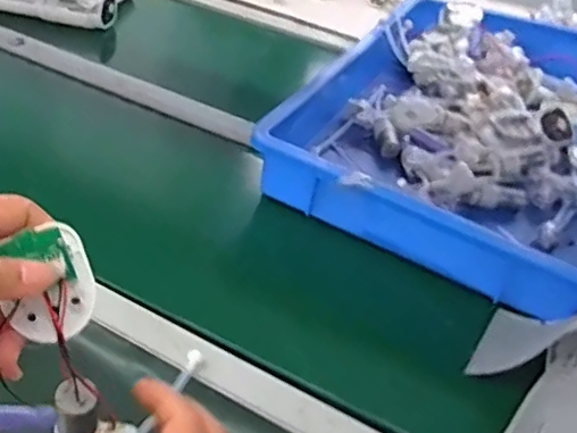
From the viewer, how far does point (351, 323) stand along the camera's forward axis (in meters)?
0.77

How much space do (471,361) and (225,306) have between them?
32.9 centimetres

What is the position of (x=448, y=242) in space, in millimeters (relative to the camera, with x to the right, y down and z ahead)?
(152, 27, 672)

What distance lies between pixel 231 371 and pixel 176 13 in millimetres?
780

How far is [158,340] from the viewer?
560 millimetres

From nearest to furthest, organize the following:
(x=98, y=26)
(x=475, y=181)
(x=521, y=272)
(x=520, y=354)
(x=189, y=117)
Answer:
(x=520, y=354)
(x=521, y=272)
(x=475, y=181)
(x=189, y=117)
(x=98, y=26)

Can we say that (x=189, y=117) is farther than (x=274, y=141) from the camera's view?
Yes

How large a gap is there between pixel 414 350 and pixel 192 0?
2.474 ft

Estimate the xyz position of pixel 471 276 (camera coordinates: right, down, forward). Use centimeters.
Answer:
(17.9, 6.1, 68.7)

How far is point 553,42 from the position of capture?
1052 millimetres

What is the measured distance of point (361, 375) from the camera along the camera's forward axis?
74.6 centimetres

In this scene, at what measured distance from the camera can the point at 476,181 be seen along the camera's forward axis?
0.78 meters

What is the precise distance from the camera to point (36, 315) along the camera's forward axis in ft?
1.05

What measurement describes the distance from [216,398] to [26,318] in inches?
9.88

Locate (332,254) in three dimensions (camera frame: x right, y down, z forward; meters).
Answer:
(0.049, 0.044, 0.787)

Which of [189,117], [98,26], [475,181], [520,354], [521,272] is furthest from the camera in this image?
[98,26]

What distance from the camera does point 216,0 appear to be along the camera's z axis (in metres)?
1.19

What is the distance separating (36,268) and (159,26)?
935mm

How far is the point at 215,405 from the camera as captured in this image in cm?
53.3

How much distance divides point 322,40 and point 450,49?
0.859 ft

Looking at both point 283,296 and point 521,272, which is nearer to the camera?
point 521,272

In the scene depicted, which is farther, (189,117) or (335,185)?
(189,117)

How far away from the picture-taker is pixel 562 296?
0.64 meters
